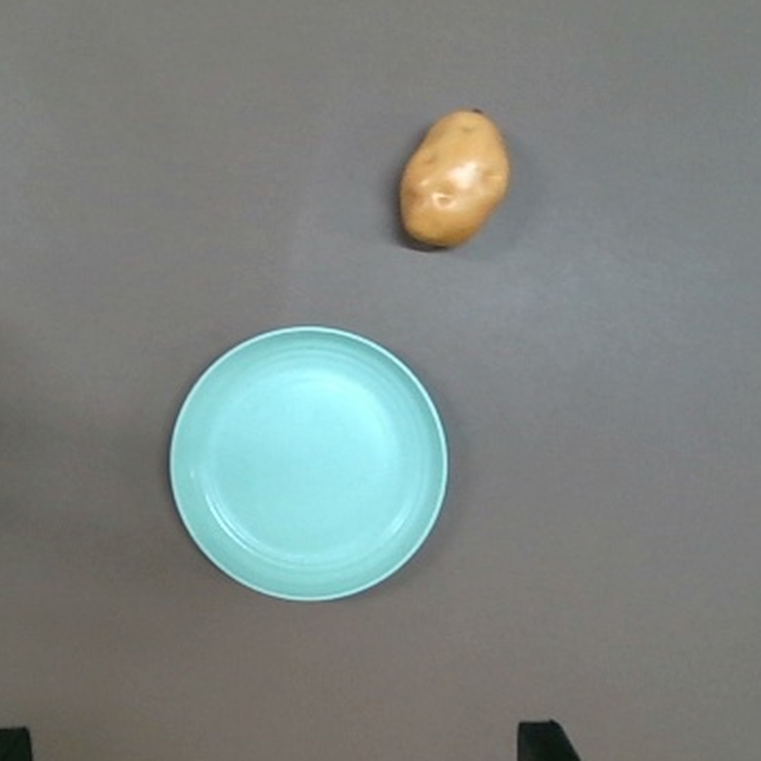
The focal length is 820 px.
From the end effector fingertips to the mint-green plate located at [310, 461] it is 44.6 cm.
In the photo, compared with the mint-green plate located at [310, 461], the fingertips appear lower.
